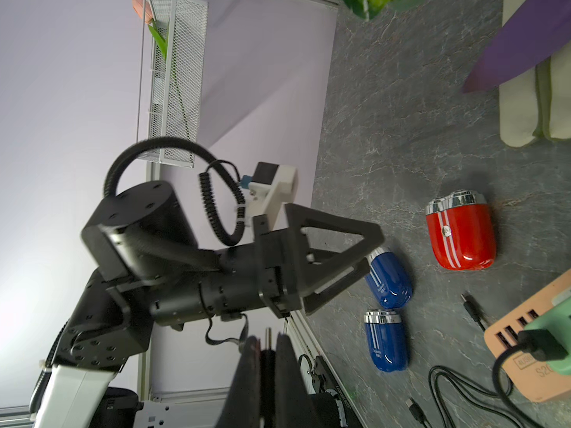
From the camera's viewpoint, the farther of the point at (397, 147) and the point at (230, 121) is the point at (230, 121).
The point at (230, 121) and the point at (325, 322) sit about forty-eight centimetres from each other.
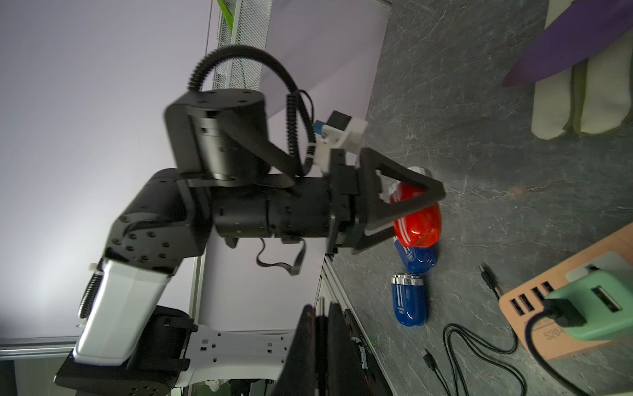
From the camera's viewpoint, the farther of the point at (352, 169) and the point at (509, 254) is the point at (509, 254).
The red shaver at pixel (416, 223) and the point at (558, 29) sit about twenty-three centimetres from each other.
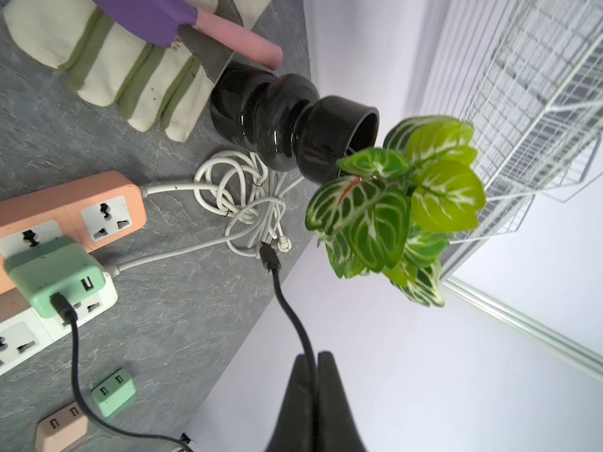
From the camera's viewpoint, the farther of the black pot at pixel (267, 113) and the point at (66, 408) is the point at (66, 408).
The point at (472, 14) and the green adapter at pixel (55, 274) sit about forty-eight centimetres from each other.
